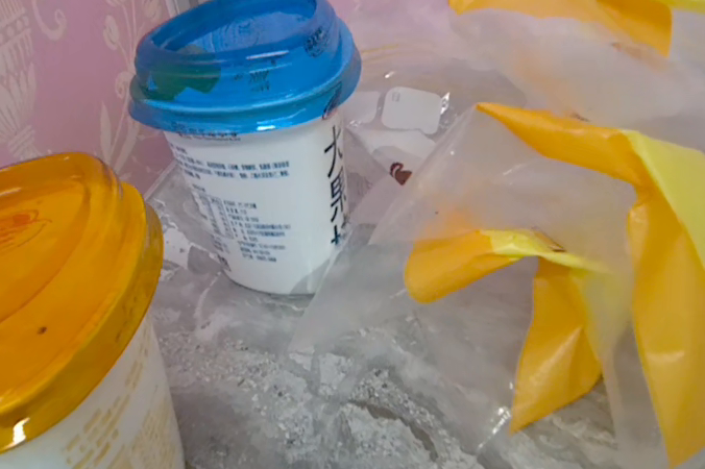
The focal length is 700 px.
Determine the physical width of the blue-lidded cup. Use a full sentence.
The true width of the blue-lidded cup is 8.1 cm.
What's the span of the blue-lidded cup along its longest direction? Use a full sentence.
The longest side of the blue-lidded cup is approximately 11.4 cm.
